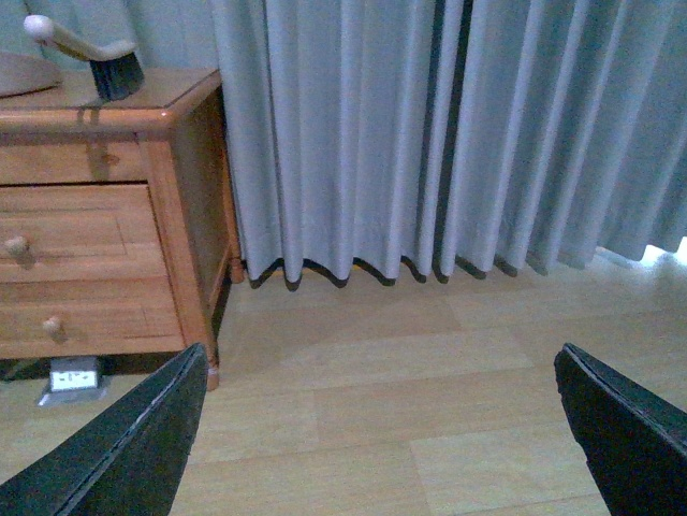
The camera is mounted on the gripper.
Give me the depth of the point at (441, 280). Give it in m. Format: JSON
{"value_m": 1.095}
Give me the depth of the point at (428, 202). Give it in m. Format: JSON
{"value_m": 0.959}
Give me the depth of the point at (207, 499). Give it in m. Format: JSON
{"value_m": 0.631}
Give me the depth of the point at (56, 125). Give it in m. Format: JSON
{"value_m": 0.529}
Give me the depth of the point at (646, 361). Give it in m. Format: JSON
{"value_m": 0.847}
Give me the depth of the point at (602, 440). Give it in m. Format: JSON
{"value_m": 0.084}
